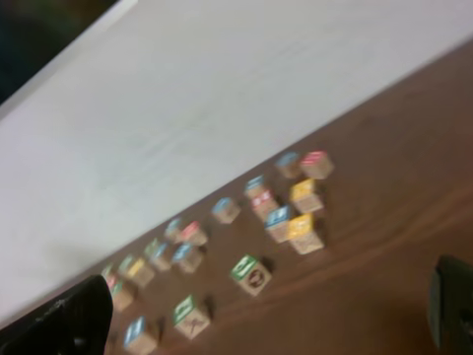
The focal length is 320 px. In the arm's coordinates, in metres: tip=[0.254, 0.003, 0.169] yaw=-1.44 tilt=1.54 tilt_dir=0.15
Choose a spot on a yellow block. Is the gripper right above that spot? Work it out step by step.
Yellow block: at (300, 227)
Going straight down, the gripper lands: below the image
Error right in the image: about -0.039 m
Error up in the image: about 0.226 m
Image right, in the arm's axes = (cos(yaw), sin(yaw)) = (cos(-1.44), sin(-1.44)) = (0.130, -0.991)
Image up, in the arm's axes = (-sin(yaw), cos(yaw)) = (0.991, 0.130)
Move = error right * image right + error up * image up = -0.039 * (0.130, -0.991) + 0.226 * (0.991, 0.130) = (0.219, 0.068) m
Goal = tip + move = (0.254, 0.003) + (0.219, 0.068) = (0.473, 0.071) m
Length of the move = sqrt(0.219^2 + 0.068^2) = 0.229 m
Lined up (within 0.02 m)? 0.229 >= 0.02, so no
